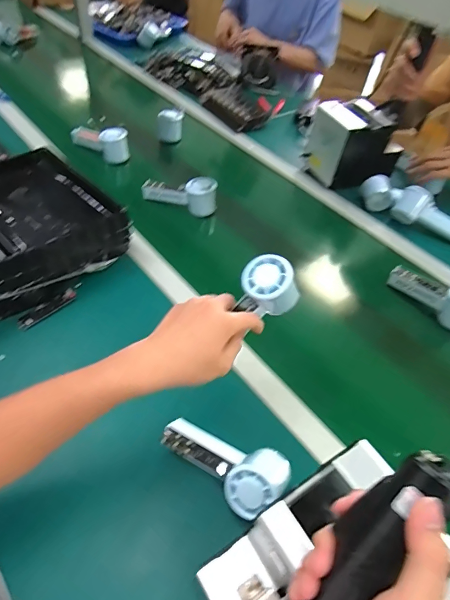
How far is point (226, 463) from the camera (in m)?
0.431
